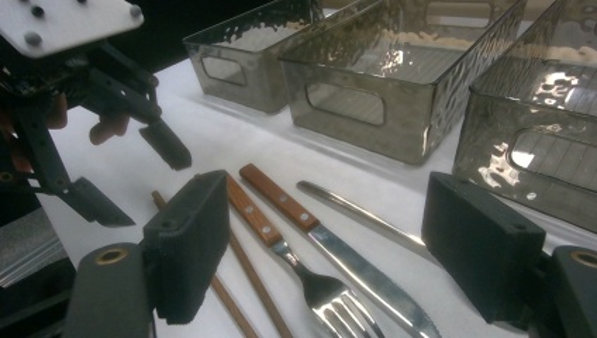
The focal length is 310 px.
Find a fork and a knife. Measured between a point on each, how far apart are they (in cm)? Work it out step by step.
Fork: at (341, 313), depth ≈ 16.5 cm
Knife: at (386, 293), depth ≈ 18.1 cm
Gap across the image ≈ 2.9 cm
Depth gap = 18.1 - 16.5 = 1.6 cm
Distance = √(gap across the image² + depth gap²) = √(2.9² + 1.6²) = 3.3 cm
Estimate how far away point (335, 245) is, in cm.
20.8
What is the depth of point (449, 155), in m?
0.27
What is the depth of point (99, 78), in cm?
19.6
